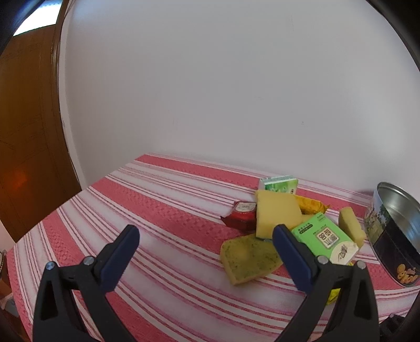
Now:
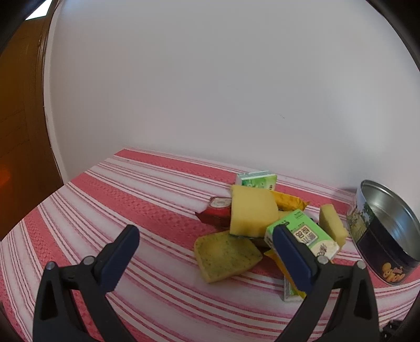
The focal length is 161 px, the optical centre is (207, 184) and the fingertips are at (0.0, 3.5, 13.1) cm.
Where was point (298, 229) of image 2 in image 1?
[321, 231]
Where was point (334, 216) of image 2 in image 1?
[352, 218]
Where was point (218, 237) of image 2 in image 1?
[244, 241]
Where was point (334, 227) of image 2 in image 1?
[352, 229]
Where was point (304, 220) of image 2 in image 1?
[326, 223]
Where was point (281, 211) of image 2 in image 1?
[303, 215]
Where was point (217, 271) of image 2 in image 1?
[244, 274]
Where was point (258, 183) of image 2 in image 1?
[281, 187]
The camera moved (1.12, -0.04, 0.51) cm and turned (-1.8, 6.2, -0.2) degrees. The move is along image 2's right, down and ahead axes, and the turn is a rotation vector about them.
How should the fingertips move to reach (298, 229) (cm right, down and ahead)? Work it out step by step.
Same point in image 1: (321, 231)
Lens distortion: too large to triangulate
Depth by eye ≈ 14.2 cm
Right of the camera ≈ 9.3 cm
Down from the camera ≈ 4.7 cm
From the fingertips = (right, down, depth) - fingertips = (9.3, 4.7, 14.2) - (0.0, 3.5, 13.1) = (9.3, 1.2, 1.1) cm
Between the fingers? no
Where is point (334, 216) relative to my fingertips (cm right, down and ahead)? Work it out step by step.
Same point in image 1: (352, 218)
Lens distortion: too large to triangulate
Depth by eye ≈ 17.8 cm
Right of the camera ≈ 18.5 cm
Down from the camera ≈ 4.6 cm
From the fingertips = (right, down, depth) - fingertips = (18.5, 4.6, 17.8) - (0.0, 3.5, 13.1) = (18.5, 1.1, 4.7) cm
Between the fingers? no
